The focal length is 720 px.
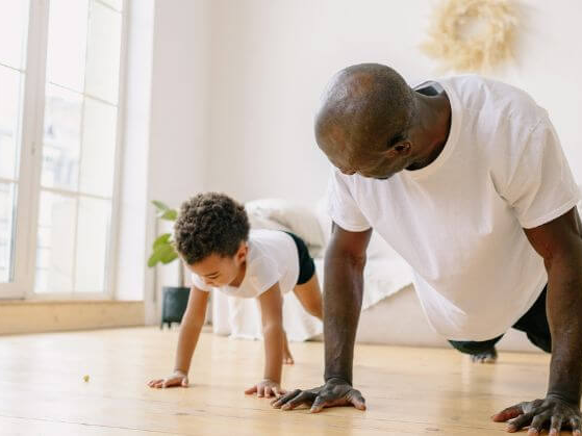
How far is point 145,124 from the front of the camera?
190 inches

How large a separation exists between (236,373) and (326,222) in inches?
90.0

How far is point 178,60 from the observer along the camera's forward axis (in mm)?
5146

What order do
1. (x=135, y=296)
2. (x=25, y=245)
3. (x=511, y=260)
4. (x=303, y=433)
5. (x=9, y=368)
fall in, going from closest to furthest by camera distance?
(x=303, y=433), (x=511, y=260), (x=9, y=368), (x=25, y=245), (x=135, y=296)

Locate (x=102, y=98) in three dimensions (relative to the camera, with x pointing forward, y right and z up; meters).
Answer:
(4.77, -1.24, 0.79)

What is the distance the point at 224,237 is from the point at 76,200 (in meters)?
2.86

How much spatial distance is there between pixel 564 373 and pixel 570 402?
5 cm

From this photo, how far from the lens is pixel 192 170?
527 centimetres

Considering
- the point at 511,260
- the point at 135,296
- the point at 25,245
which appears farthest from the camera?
the point at 135,296

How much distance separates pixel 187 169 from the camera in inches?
206

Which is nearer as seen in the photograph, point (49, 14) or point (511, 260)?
point (511, 260)

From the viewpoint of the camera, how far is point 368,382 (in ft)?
6.77

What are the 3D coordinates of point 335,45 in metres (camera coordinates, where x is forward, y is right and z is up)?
(5.08, 0.32, 1.22)

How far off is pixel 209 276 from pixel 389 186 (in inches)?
26.0

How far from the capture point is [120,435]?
3.91 feet

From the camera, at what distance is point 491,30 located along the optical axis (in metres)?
4.47

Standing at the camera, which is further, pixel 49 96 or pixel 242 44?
pixel 242 44

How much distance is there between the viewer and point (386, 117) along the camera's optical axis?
3.66 feet

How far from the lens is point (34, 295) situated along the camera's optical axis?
4062 millimetres

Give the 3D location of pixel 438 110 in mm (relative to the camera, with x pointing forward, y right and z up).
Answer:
(1282, 265, 192)

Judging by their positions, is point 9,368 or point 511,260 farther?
point 9,368

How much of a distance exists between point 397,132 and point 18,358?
1855mm

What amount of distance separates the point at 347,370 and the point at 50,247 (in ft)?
10.3
